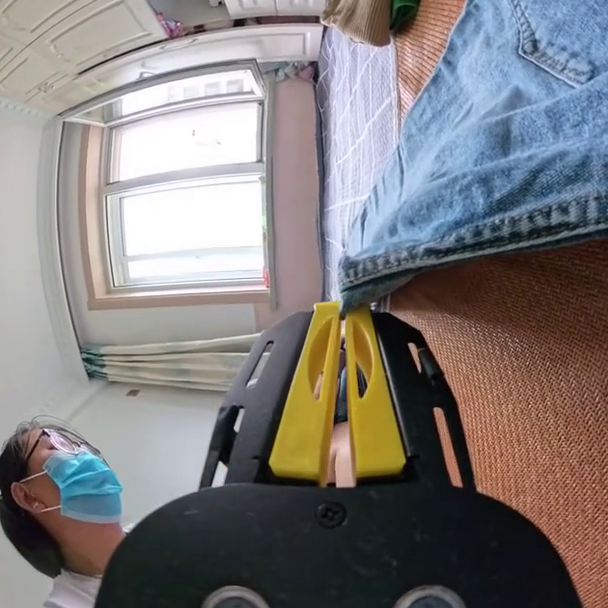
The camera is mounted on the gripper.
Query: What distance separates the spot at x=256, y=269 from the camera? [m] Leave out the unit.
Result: 2.52
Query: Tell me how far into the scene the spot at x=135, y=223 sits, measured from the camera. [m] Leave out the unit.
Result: 2.49
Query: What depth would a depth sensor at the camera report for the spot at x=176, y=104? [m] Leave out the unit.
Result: 1.94
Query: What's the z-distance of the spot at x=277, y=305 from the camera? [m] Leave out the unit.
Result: 2.25
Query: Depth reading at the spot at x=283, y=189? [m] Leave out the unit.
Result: 2.01
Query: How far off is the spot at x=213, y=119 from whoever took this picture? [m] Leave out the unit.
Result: 2.10
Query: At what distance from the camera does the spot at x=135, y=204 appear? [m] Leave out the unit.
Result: 2.43
